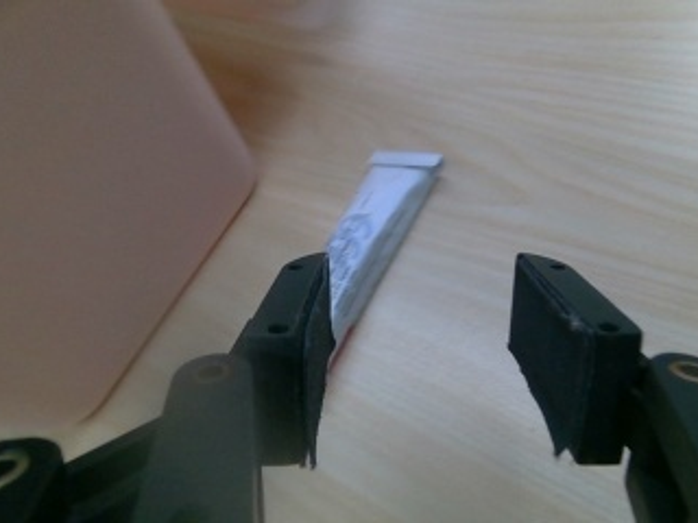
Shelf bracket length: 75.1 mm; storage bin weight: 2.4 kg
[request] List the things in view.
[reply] White tube, pinkish smooth-sided object, wood-grain surface, black gripper fingers
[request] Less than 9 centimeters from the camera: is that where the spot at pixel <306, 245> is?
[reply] Nope
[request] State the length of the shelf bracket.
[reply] The shelf bracket is 75.1 mm long.
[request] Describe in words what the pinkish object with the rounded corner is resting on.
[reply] The pinkish object is resting on a light wood-grain surface.
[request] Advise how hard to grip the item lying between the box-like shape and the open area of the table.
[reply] Gently, to avoid squeezing it
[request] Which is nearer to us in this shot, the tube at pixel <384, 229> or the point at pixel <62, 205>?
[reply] The point at pixel <62, 205>
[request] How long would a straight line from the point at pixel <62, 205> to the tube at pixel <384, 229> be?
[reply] 11.1 centimeters
